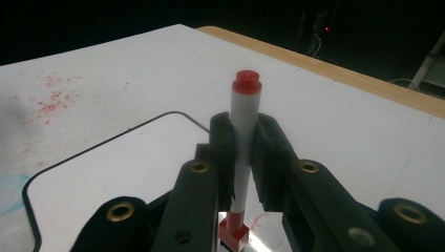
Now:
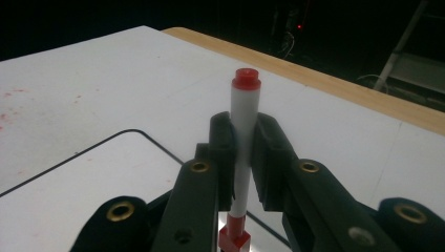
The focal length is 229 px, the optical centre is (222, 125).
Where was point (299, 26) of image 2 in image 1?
[327, 28]
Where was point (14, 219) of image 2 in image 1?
[86, 175]
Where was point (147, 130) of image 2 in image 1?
[189, 113]
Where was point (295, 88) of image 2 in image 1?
[324, 83]
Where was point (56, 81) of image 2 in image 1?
[106, 70]
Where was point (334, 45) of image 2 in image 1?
[363, 48]
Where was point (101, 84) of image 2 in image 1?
[145, 73]
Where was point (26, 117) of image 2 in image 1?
[86, 98]
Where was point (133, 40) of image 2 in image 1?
[171, 36]
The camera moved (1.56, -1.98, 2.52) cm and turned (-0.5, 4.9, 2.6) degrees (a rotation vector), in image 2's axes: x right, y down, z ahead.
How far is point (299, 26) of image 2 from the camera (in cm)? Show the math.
Match in image 1: (327, 28)
Lens distortion: small
Corrected for the turn = (327, 28) rotated by (0.5, -4.9, -2.6) degrees = (300, 25)
Shift in x = 300 - 299 = 1 px, too small to triangulate
Estimated depth ~ 171.0 cm
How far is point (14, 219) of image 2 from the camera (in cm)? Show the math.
Match in image 1: (86, 175)
Lens distortion: small
Corrected for the turn = (86, 175) rotated by (0.5, -4.9, -2.6) degrees = (61, 183)
Shift in x = 61 - 14 = 47 px
Pixels from centre = 61 - 222 = -161 px
Depth = (focal length * move right - pixels from centre * move ahead) / shift = (229 * 1.56 - (-161) * 2.52) / 47 = (357.24 - (-405.72)) / 47 = 762.96 / 47 = 16.2 cm
